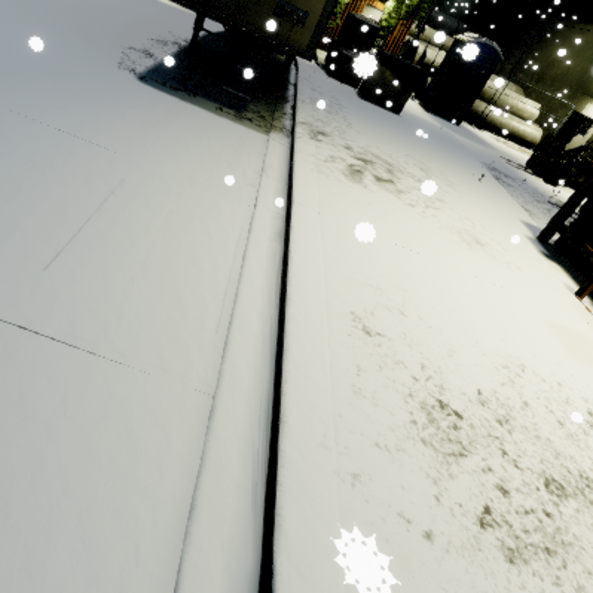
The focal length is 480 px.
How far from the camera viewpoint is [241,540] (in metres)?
2.60

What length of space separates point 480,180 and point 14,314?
10.5m

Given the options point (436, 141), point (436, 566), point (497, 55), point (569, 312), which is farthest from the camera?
point (497, 55)

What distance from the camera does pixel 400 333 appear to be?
4.46 m

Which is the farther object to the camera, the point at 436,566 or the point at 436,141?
the point at 436,141

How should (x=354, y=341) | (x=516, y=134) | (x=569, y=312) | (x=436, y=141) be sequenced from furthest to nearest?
(x=516, y=134)
(x=436, y=141)
(x=569, y=312)
(x=354, y=341)

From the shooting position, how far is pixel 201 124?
7271 mm

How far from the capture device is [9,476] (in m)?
2.37

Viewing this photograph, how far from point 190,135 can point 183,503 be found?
5.40m

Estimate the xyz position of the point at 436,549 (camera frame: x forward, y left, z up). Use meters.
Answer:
(2.89, -0.75, -1.37)

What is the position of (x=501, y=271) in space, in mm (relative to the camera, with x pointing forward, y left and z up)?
(6909, -2830, 400)

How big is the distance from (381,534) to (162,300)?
2.21m

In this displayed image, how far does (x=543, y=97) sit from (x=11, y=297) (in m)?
25.2

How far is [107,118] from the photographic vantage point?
5.98m

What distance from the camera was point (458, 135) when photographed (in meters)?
16.2

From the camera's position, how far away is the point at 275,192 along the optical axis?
6.22 meters

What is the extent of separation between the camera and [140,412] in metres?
2.98

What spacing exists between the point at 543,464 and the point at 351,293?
77.6 inches

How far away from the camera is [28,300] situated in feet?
10.5

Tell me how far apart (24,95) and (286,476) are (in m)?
5.54

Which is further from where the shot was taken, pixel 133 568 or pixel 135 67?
pixel 135 67

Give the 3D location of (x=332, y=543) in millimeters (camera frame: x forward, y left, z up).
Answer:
(2584, -164, -1224)

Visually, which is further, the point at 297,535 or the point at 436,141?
the point at 436,141
